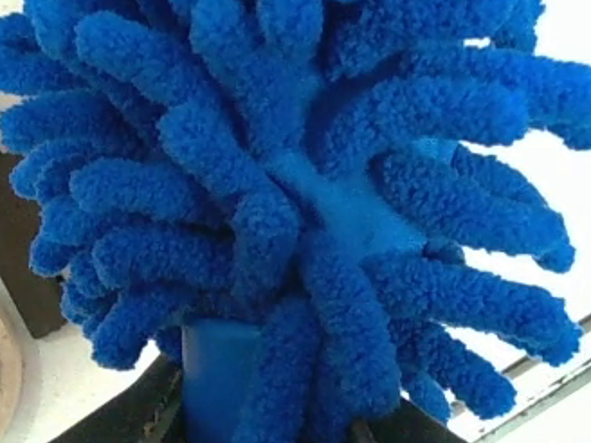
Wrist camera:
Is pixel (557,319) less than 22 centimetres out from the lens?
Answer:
yes
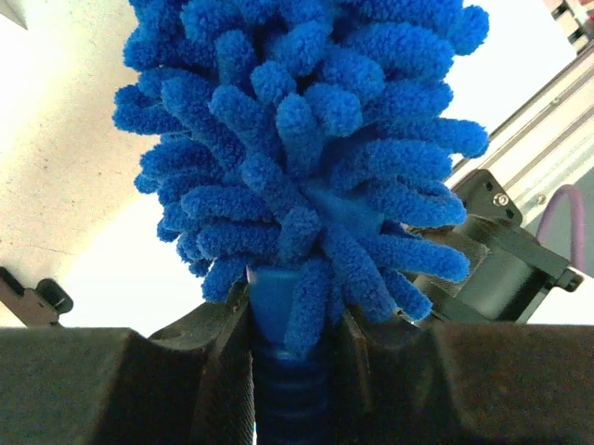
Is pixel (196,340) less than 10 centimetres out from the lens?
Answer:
yes
